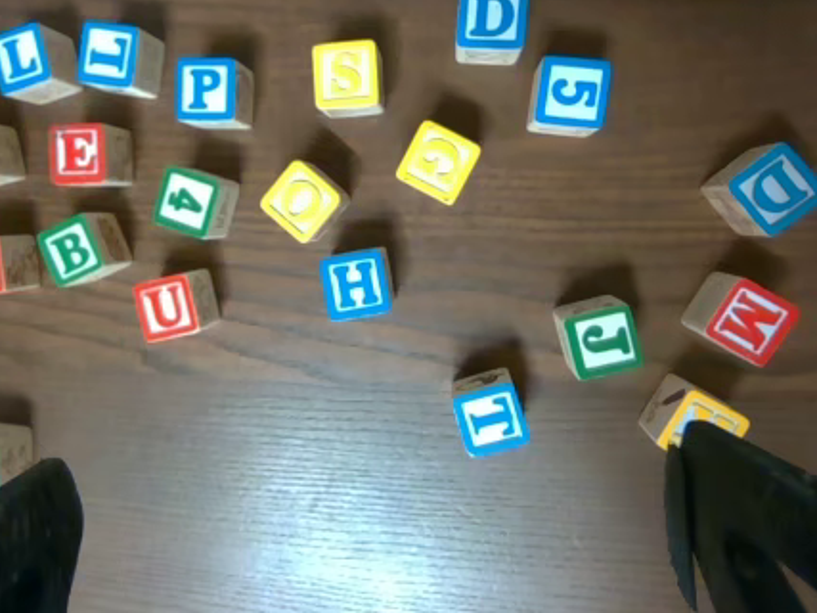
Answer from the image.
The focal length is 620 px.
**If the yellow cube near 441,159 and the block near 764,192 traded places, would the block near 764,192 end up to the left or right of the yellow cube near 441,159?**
Left

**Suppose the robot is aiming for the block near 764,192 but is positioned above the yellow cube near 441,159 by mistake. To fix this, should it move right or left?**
Right

